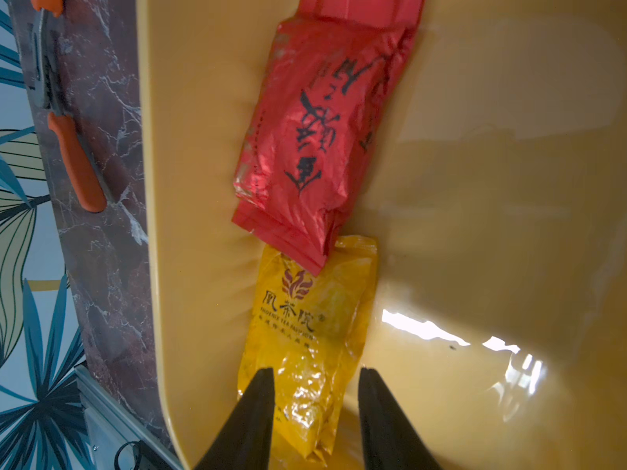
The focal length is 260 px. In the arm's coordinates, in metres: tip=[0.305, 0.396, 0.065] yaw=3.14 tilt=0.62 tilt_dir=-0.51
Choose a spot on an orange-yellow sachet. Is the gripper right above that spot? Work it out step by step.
Orange-yellow sachet: pixel (312, 325)
Spot straight below the gripper: (338, 355)
Offset right in the picture ≈ -0.012 m
Offset up in the picture ≈ 0.009 m
Picture right, in the arm's axes = (cos(yaw), sin(yaw)) = (cos(3.14), sin(3.14)) = (-1.000, 0.002)
Picture up, in the arm's axes = (-sin(yaw), cos(yaw)) = (-0.002, -1.000)
Move = offset right × picture right + offset up × picture up = -0.012 × (-1.000, 0.002) + 0.009 × (-0.002, -1.000) = (0.012, -0.009) m
Goal = tip + move = (0.305, 0.396) + (0.012, -0.009) = (0.317, 0.387) m
Distance to move = √(0.012² + (-0.009)²) = 0.015 m
Lined up (within 0.02 m)? 0.015 < 0.02, so yes
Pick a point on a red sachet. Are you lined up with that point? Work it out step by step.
Red sachet: pixel (312, 142)
Spot straight below the gripper: (338, 355)
Offset right in the picture ≈ -0.009 m
Offset up in the picture ≈ 0.079 m
Picture right, in the arm's axes = (cos(yaw), sin(yaw)) = (cos(3.14), sin(3.14)) = (-1.000, 0.002)
Picture up, in the arm's axes = (-sin(yaw), cos(yaw)) = (-0.002, -1.000)
Move = offset right × picture right + offset up × picture up = -0.009 × (-1.000, 0.002) + 0.079 × (-0.002, -1.000) = (0.009, -0.079) m
Goal = tip + move = (0.305, 0.396) + (0.009, -0.079) = (0.314, 0.317) m
Distance to move = √(0.009² + (-0.079)²) = 0.080 m
Lined up (within 0.02 m)? 0.080 ≥ 0.02, so no
